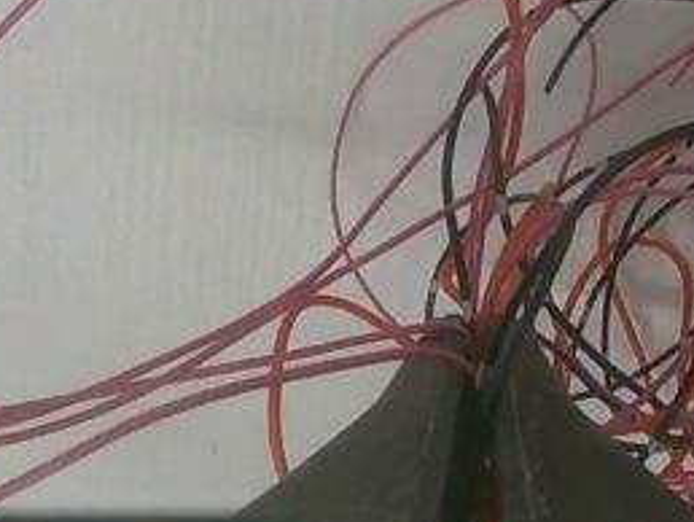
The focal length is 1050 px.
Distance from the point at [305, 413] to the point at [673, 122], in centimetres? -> 12.1
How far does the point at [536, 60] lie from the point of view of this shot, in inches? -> 8.7
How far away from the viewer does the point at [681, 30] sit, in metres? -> 0.208
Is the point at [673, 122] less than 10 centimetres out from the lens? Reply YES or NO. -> NO
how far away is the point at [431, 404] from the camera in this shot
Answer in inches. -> 4.3
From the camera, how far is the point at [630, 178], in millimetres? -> 209
